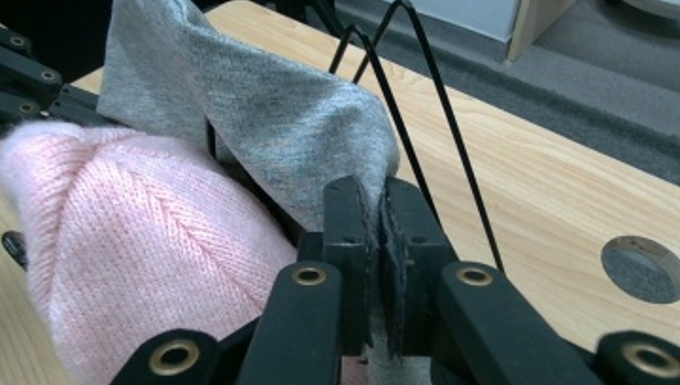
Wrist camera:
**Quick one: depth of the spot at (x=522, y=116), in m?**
1.194 m

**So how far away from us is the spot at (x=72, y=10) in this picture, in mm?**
1188 mm

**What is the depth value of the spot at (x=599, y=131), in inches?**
44.6 in

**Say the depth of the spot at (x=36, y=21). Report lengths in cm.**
113.9 cm

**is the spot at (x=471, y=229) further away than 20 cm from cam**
yes

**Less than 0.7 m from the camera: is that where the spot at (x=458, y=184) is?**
yes

